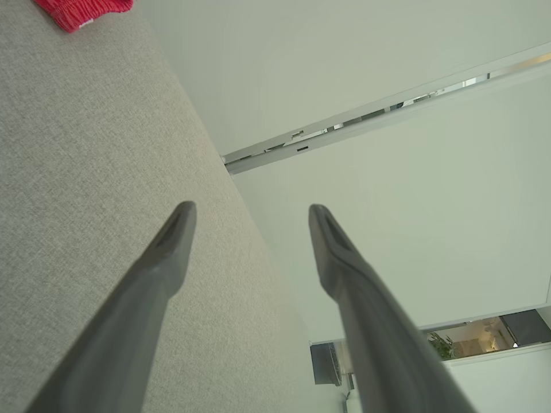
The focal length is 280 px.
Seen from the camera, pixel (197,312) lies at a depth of 11.2 in.
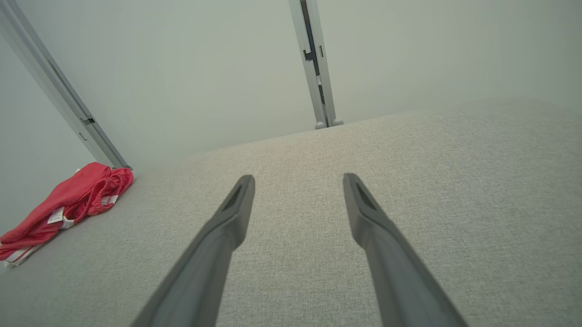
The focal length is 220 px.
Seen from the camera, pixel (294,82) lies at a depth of 32.1 in.
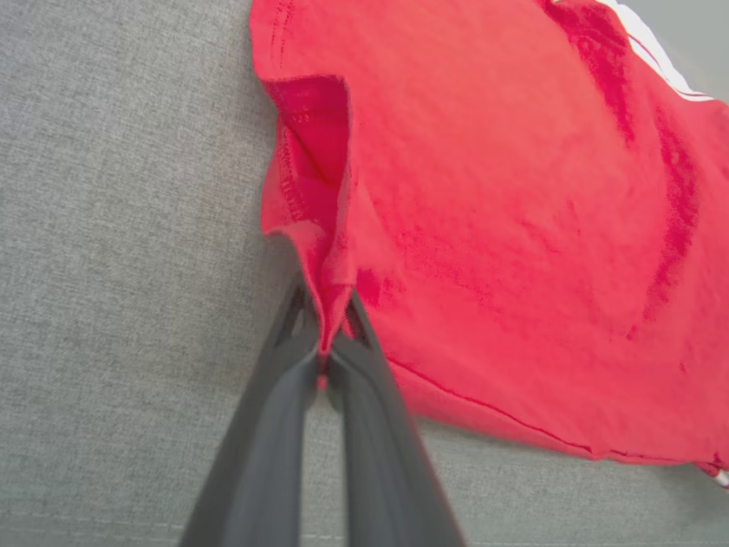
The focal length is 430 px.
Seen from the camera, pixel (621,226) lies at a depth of 11.0 in.
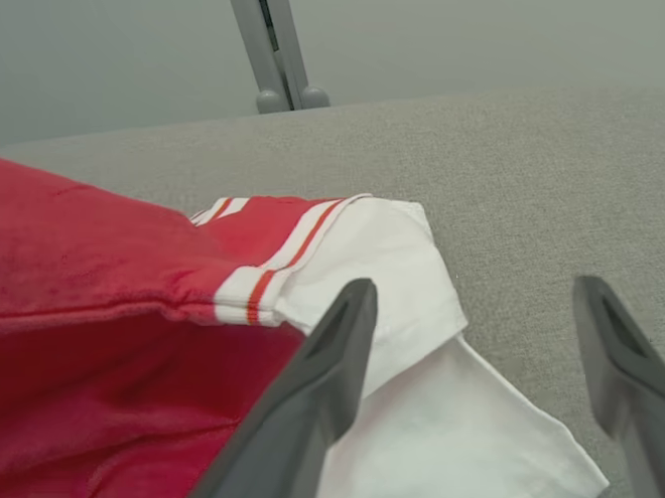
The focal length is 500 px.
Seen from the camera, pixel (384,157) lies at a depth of 14.6 in.
